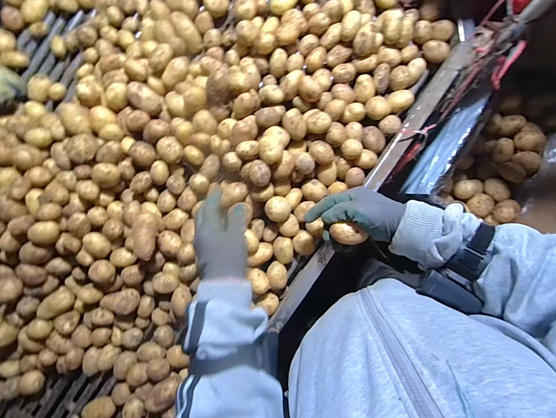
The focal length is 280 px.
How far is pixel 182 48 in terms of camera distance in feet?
1.944

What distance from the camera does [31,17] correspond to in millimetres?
651

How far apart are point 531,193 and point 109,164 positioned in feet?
2.919

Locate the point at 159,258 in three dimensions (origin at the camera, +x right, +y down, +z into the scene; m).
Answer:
(-0.243, 0.101, 0.567)

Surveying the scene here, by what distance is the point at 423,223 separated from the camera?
37.1 cm

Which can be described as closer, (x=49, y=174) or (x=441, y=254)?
(x=441, y=254)

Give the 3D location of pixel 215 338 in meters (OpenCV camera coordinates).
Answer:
(-0.078, 0.160, 0.342)

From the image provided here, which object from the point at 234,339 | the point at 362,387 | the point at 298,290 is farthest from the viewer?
the point at 298,290

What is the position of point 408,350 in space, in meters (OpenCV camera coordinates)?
(0.118, 0.128, 0.250)

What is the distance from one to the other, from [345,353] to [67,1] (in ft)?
2.988

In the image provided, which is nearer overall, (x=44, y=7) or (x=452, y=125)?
(x=452, y=125)

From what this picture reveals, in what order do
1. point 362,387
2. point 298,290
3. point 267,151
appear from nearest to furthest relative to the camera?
point 362,387
point 267,151
point 298,290

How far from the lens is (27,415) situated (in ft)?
1.984

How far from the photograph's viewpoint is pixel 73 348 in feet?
1.914

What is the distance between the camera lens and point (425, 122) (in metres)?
0.528

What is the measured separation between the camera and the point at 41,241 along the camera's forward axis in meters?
0.516

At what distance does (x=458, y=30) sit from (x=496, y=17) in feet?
0.293

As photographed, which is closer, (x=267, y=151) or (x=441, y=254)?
(x=441, y=254)

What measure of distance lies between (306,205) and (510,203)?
18.81 inches

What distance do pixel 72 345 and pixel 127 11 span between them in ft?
2.432

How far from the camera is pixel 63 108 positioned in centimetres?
52.3

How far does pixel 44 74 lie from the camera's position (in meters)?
0.643

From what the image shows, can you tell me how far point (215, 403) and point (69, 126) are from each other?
54.5 centimetres
